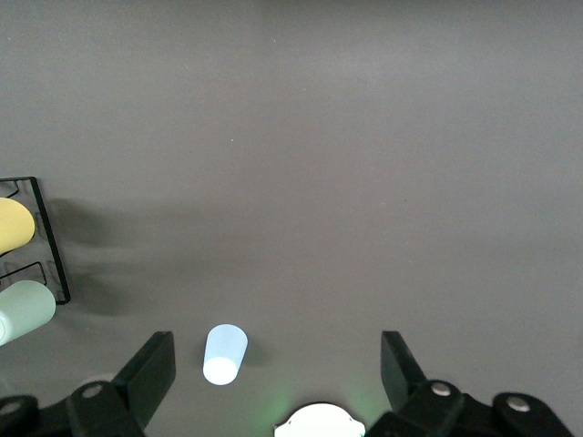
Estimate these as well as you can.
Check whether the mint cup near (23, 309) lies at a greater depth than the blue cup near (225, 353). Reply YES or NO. NO.
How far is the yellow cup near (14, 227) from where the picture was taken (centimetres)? Somewhere near 48.9 cm.
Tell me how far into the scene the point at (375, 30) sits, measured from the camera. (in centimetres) Depth: 51.6 cm.
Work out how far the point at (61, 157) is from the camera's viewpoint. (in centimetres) That's 55.4 cm.
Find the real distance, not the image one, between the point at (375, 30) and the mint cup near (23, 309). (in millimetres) It's about 646 mm.
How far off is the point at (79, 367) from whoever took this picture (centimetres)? About 67.7 cm from the camera.
